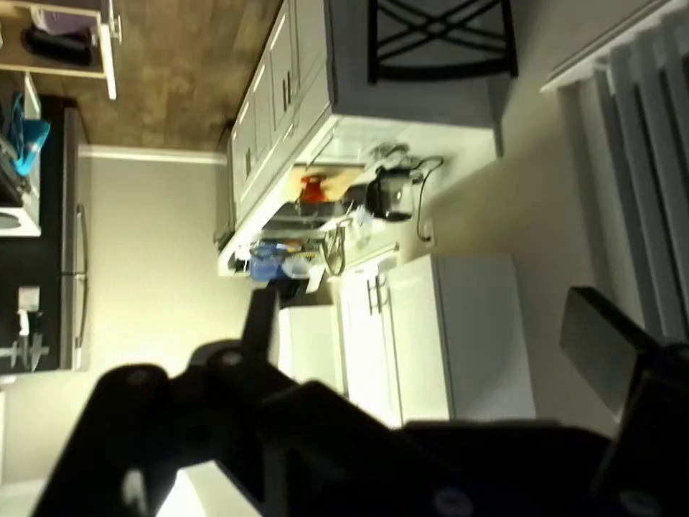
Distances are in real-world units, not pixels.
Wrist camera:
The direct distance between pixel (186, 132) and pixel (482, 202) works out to 2.64m.
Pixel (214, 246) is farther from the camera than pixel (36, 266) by 0.77m.
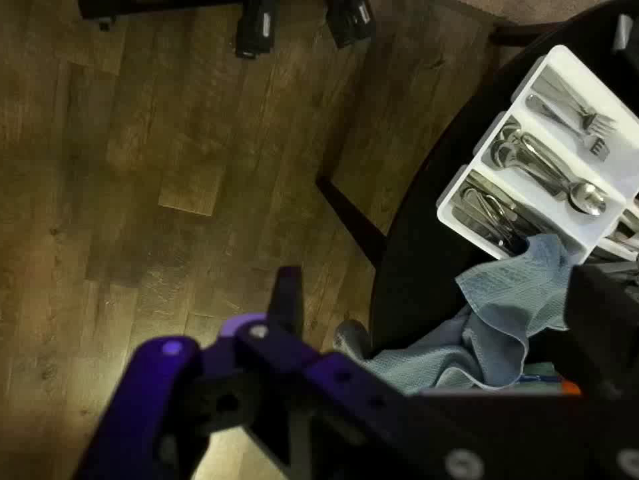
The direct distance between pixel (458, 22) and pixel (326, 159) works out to 0.56m.
